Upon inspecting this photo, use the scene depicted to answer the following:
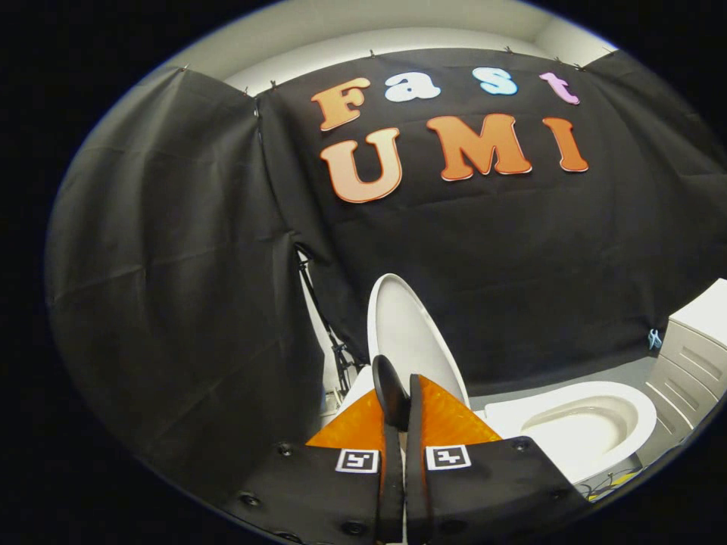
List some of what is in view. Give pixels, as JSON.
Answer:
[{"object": "white bowl", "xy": [578, 428]}, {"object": "white toilet lid", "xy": [411, 332]}, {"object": "white cabinet", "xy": [706, 348]}]

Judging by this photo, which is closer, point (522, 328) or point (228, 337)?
point (228, 337)

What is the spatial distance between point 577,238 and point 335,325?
116.7 cm

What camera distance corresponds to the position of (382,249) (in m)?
0.981

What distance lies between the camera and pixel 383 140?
83.5cm

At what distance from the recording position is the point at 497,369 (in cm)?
99.2

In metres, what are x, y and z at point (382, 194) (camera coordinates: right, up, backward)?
(0.065, 0.342, -0.901)

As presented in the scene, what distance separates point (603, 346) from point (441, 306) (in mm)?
975

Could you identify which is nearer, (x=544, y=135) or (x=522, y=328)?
(x=544, y=135)

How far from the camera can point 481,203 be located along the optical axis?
32.02 inches

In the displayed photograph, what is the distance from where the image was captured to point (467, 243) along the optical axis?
870 millimetres

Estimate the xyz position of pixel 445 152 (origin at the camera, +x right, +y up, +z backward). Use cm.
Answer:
(28.5, 52.2, -79.2)

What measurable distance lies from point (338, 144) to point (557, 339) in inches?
54.85

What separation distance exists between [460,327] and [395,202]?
25.65 inches

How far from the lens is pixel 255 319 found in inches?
33.51

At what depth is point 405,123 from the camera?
795 mm

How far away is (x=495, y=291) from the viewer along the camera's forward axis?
35.05 inches
